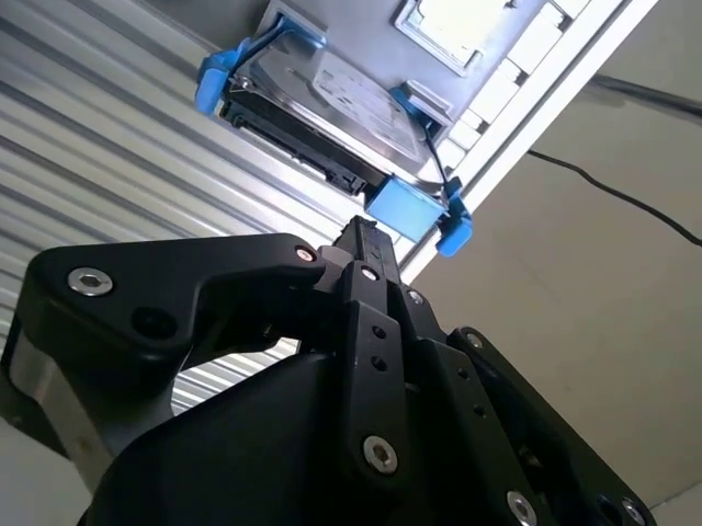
How far does the camera sit from the silver-grey rectangular disk at pixel <328, 100>? Use a full sentence.
Answer:
The silver-grey rectangular disk at pixel <328, 100> is at a depth of 18 cm.
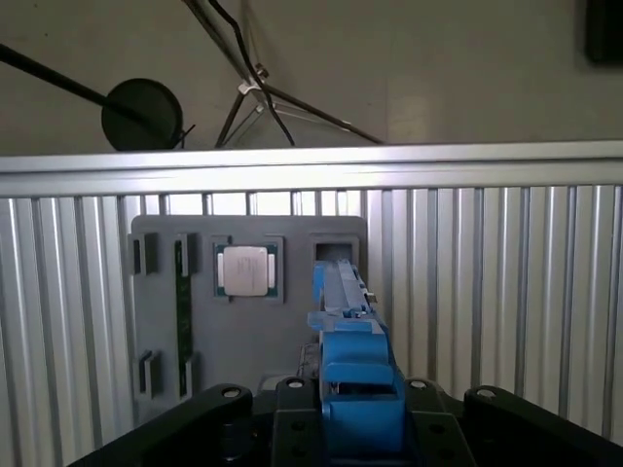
How far does the camera sit from the square chip at pixel <243, 269>? Use a full sentence.
Answer:
The square chip at pixel <243, 269> is at a depth of 33 cm.
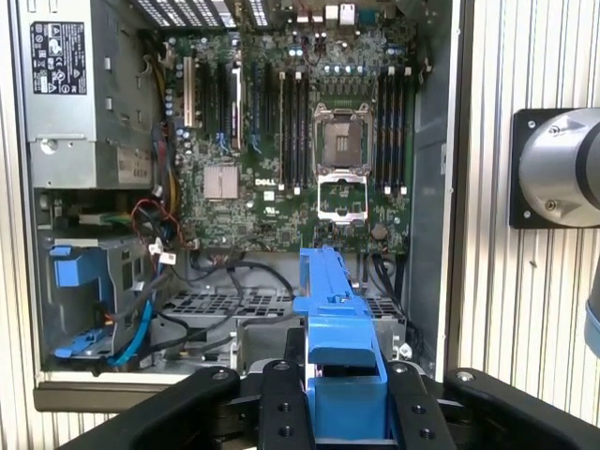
How far does the camera sit from the blue bracket at pixel <337, 328>? Use a full sentence.
Answer:
The blue bracket at pixel <337, 328> is at a depth of 11 cm.
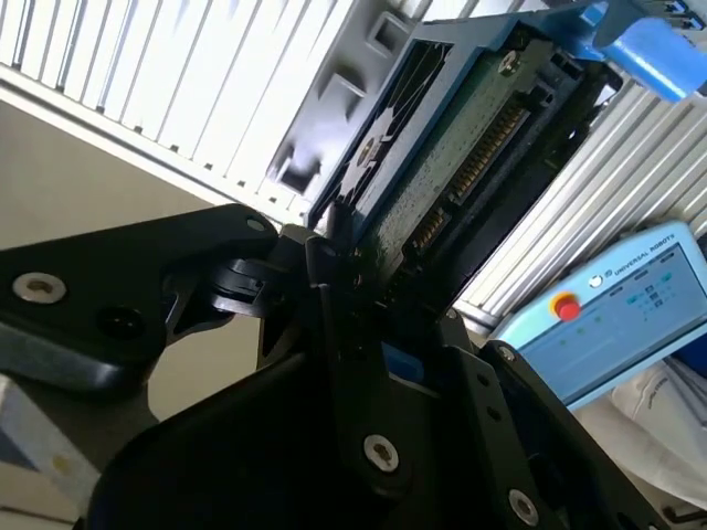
How far does the camera sit from the surface at <689, 452>? Use a full sentence.
Answer:
The surface at <689, 452> is at a depth of 80 cm.
